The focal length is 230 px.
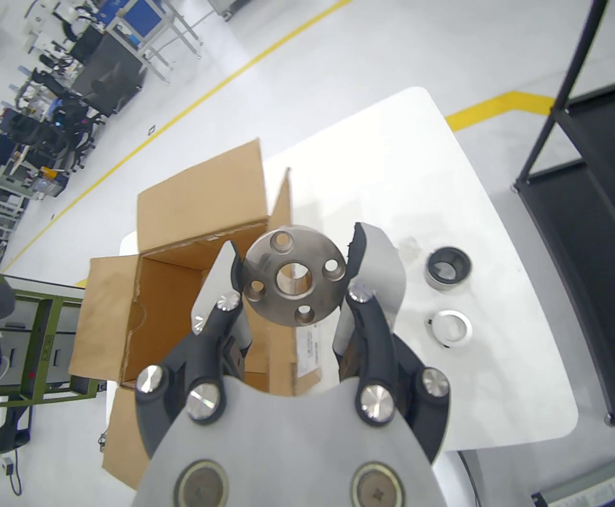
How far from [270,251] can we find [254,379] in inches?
14.40

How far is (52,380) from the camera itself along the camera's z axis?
137.9 centimetres

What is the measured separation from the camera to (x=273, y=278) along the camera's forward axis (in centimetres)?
11.9

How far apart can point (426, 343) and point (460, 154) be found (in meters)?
0.313

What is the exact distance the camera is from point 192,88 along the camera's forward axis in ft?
7.849

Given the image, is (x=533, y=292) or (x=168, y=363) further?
(x=533, y=292)

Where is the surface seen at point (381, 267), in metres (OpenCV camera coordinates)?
(0.032, 0.009, 0.083)

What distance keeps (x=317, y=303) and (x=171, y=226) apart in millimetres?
358

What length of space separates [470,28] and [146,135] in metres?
3.078

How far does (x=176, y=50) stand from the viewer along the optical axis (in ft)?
9.901

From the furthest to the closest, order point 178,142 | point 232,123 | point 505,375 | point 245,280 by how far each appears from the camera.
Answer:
1. point 178,142
2. point 232,123
3. point 505,375
4. point 245,280

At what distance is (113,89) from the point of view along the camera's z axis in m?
3.050

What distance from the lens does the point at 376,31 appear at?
1.401 meters

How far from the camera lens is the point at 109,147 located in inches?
120.76

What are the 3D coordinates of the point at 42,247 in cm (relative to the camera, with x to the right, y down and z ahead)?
(-372.4, 7.2, 314.7)

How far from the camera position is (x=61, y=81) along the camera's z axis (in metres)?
2.940

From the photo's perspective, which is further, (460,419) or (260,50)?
(260,50)

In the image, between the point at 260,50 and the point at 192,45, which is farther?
the point at 192,45

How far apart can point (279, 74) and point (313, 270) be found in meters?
2.115

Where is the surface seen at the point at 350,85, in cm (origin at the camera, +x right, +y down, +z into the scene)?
(33.8, -97.1, 136.6)

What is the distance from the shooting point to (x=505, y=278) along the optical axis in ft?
0.963

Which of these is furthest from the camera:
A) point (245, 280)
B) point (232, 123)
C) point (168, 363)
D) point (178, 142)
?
point (178, 142)

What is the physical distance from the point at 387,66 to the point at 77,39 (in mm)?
3995
